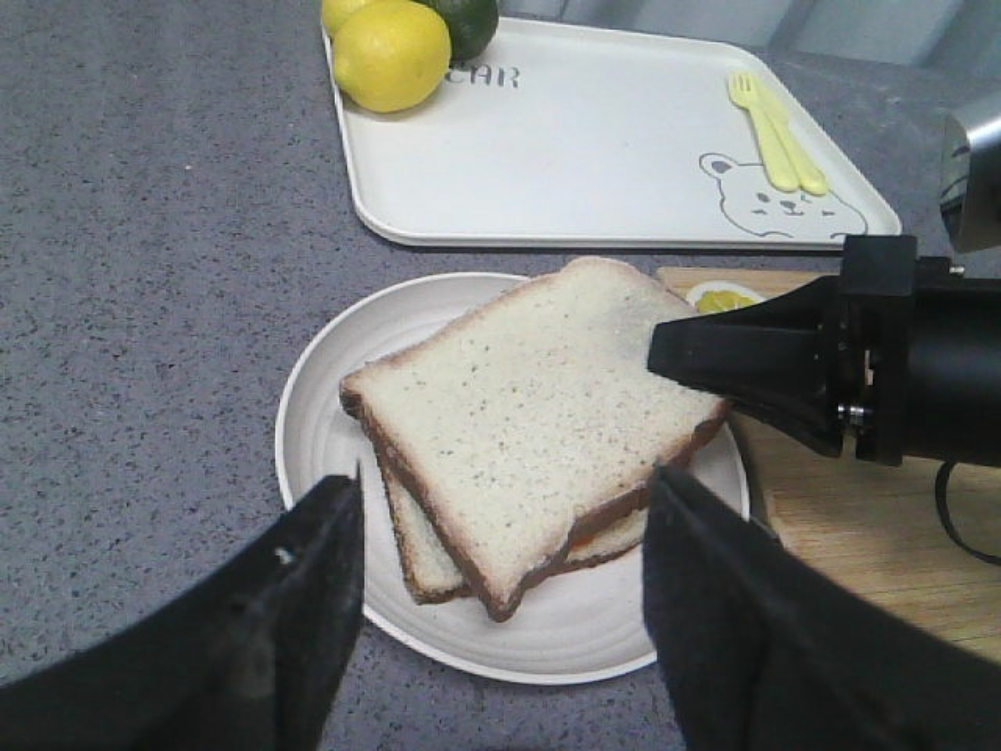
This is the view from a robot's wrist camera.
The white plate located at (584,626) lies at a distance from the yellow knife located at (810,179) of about 40 cm.
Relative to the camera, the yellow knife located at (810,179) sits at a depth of 57 cm.
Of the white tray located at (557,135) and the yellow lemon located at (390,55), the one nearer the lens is the yellow lemon.
